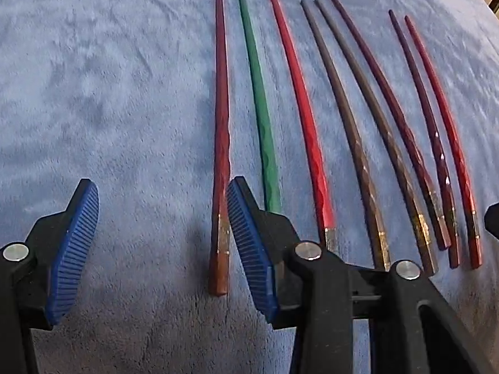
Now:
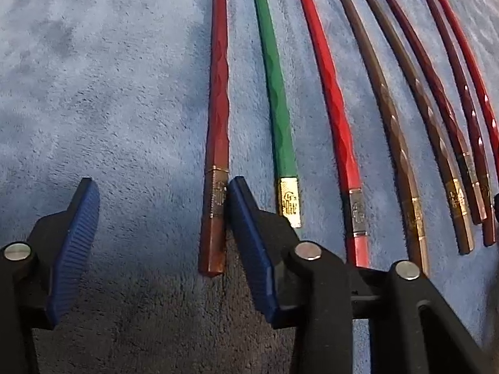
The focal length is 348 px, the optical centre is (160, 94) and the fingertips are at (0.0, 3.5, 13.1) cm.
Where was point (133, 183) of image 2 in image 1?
[158, 229]
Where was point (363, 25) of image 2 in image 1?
[343, 88]
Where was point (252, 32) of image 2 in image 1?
[249, 103]
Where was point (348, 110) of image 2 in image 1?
[326, 165]
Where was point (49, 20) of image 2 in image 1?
[83, 95]
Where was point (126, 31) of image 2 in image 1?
[147, 107]
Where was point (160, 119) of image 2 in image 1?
[177, 179]
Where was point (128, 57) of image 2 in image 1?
[150, 129]
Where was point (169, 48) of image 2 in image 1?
[182, 120]
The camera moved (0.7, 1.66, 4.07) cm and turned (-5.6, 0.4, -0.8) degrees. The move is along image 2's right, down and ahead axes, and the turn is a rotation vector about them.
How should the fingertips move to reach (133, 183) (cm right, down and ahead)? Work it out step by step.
In image 1: (158, 229)
Lens distortion: small
With the camera's turn undone = (158, 229) rotated by (5.6, -0.4, 0.8) degrees = (154, 191)
Disparity in x = 154 - 133 = 21 px
Pixels from centre = 154 - 160 = -6 px
Depth = (focal length * move right - pixels from centre * move ahead) / disparity = (348 * 0.7 - (-6) * 4.07) / 21 = (243.6 - (-24.42)) / 21 = 268.02 / 21 = 12.8 cm
Right of the camera = (x - centre x) * depth / focal length = (133 - 160) * 12.8 / 348 = -1.0 cm
Down from the camera = (y - centre y) * depth / focal length = (183 - 94) * 12.8 / 348 = 3.3 cm
From the fingertips = (right, down, depth) - fingertips = (-1.0, 3.3, 12.8) - (0.0, 3.5, 13.1) = (-1.0, -0.2, -0.3) cm
Between the fingers? yes
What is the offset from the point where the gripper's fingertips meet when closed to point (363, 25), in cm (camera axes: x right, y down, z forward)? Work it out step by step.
In image 1: (343, 88)
Lens distortion: too large to triangulate
Depth ~ 17.1 cm
Right of the camera ~ 11.5 cm
Down from the camera ~ -3.9 cm
From the fingertips = (right, down, depth) - fingertips = (11.5, -3.9, 17.1) - (0.0, 3.5, 13.1) = (11.5, -7.4, 4.0) cm
Between the fingers? no
